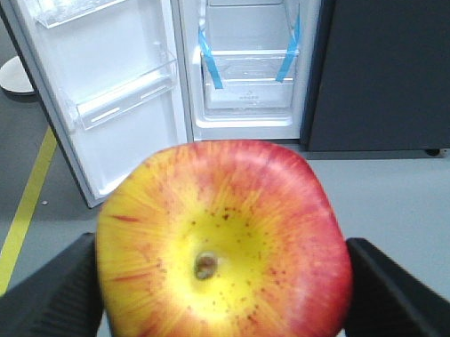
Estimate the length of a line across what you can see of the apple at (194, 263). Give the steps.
True size ≈ 6.1 cm
Endpoints: (97, 266), (349, 259)
Apparent size = √((349 - 97)² + (266 - 259)²) = 252 px
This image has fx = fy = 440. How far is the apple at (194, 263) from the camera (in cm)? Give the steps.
Depth = focal length × true size / apparent size = 440 × 6.1 / 252 = 10.7 cm
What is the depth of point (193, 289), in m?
0.102
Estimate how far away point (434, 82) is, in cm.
124.7
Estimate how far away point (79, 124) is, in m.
1.078
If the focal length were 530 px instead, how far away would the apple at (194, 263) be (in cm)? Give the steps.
Depth = focal length × true size / apparent size = 530 × 6.1 / 252 = 12.8 cm
